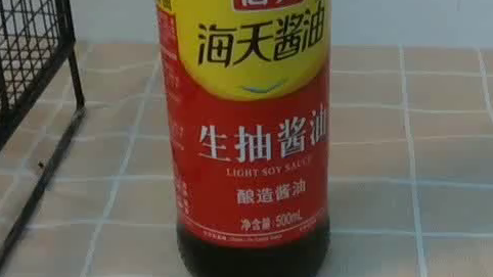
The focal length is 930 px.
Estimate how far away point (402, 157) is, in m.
0.470
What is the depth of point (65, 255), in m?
0.397
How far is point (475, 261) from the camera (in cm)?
40.4
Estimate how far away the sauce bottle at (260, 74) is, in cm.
32.1
